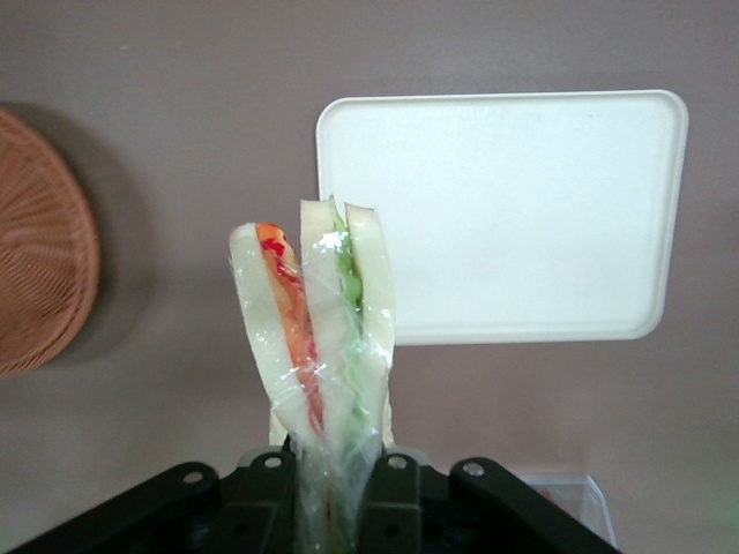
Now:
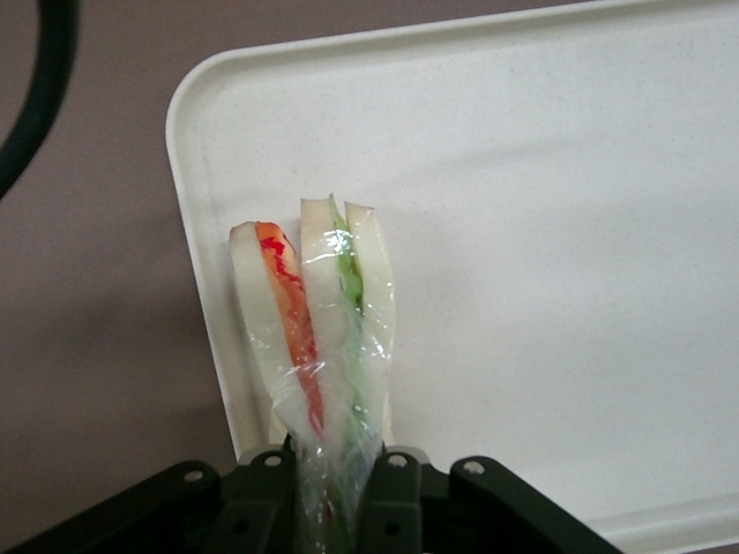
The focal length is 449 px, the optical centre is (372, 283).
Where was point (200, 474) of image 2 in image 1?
on the gripper
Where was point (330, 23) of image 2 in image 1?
[387, 88]
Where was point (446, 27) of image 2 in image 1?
[434, 95]
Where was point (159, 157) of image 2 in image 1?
[310, 134]
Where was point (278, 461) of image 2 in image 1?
on the gripper
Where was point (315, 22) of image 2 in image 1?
[381, 87]
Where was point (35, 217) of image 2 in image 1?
[257, 153]
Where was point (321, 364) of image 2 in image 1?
moved
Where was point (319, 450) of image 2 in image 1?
moved
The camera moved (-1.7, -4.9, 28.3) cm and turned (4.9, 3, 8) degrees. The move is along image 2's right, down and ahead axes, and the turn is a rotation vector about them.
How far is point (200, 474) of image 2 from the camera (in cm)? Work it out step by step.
Same point in image 1: it moves with the camera, so can't triangulate
Estimated depth ~ 11.2 cm
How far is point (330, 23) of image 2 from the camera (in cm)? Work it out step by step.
Same point in image 1: (387, 88)
Lens distortion: small
With the camera's turn undone = (387, 88) rotated by (-4.9, -3, -8) degrees = (340, 133)
Parallax in y = 133 - 23 = 110 px
Pixels from centre = 133 - 283 = -150 px
Depth = (focal length * move down - pixels from centre * move ahead) / parallax = (449 * (-4.9) - (-150) * 28.3) / 110 = (-2200.1 - (-4245)) / 110 = 2044.9 / 110 = 18.6 cm
